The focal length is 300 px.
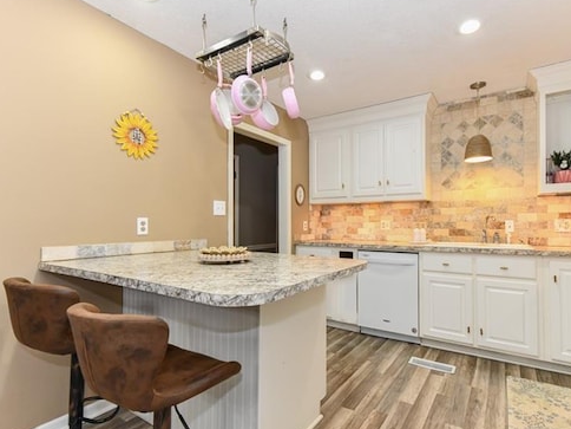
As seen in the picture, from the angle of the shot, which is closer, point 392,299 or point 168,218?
point 168,218

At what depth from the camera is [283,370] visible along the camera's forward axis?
143 centimetres

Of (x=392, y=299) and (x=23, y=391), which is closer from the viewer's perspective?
(x=23, y=391)

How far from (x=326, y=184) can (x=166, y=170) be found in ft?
6.48

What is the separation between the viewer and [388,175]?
10.6 ft

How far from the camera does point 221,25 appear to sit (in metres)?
2.03

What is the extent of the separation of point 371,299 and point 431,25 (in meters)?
2.35

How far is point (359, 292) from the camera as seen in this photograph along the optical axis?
3.06 metres

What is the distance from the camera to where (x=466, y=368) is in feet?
7.43

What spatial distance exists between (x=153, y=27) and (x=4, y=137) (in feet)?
3.64

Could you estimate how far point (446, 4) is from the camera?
5.56 feet

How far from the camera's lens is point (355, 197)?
11.5 ft

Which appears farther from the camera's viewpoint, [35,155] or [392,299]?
[392,299]

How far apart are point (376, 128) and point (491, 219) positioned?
153cm

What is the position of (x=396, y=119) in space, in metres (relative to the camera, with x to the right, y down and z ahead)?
(1.22, -1.02, 3.18)

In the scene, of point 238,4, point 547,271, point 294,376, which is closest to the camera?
point 294,376

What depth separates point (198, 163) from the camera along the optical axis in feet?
8.25

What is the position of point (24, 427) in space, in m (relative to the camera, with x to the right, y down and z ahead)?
(-1.32, 1.09, 1.69)

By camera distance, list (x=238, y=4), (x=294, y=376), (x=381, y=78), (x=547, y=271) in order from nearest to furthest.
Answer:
(x=294, y=376) → (x=238, y=4) → (x=547, y=271) → (x=381, y=78)

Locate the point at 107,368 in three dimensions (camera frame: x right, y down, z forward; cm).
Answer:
(-51, 44, 93)

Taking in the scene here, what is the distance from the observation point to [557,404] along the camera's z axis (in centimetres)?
174

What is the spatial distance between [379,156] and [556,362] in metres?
2.35

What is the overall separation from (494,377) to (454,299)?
628 millimetres
